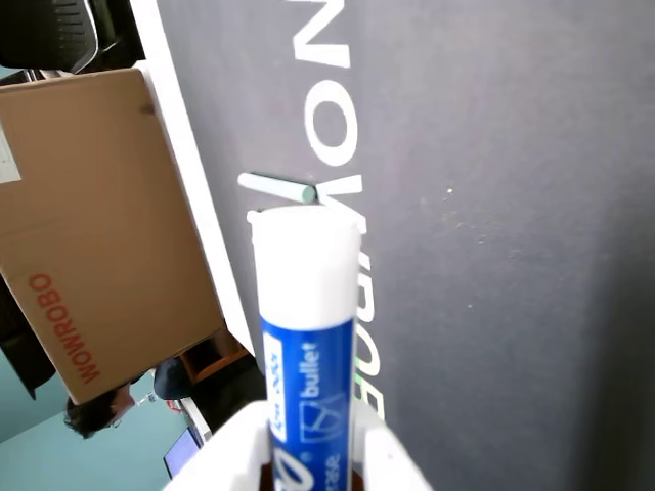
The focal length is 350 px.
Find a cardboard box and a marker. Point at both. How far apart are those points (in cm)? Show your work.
Cardboard box: at (92, 224), depth ~ 43.7 cm
Marker: at (304, 337), depth ~ 7.8 cm
Offset across the image ~ 28.6 cm
Depth offset = 43.7 - 7.8 = 35.9 cm
Straight-line distance = sqrt(offset across the image**2 + depth offset**2) = sqrt(28.6**2 + 35.9**2) = 45.9 cm
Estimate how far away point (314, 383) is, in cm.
8.2
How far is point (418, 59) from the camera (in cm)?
12.3
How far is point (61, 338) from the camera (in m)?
0.448
